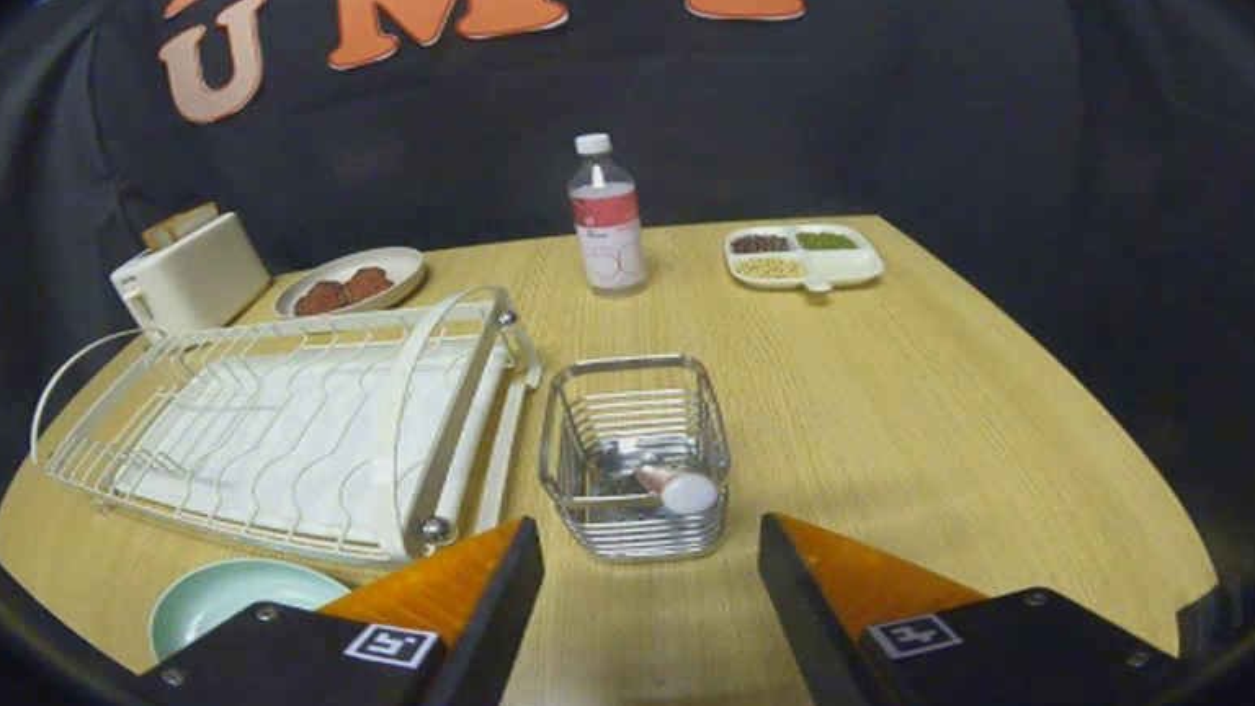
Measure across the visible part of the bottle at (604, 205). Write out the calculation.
True size ≈ 16.4 cm
Endpoints: (593, 135), (619, 293)
Size in pixels = √((619 − 593)² + (293 − 135)²) = 160 px
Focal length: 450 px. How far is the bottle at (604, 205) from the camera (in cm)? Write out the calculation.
Depth = focal length × true size ÷ size in pixels = 450 × 16.4 ÷ 160 = 46.1 cm
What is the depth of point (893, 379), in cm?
31.5
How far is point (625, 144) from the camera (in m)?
0.607
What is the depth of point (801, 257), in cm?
46.8
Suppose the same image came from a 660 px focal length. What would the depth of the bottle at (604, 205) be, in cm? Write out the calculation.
Depth = focal length × true size ÷ size in pixels = 660 × 16.4 ÷ 160 = 67.6 cm
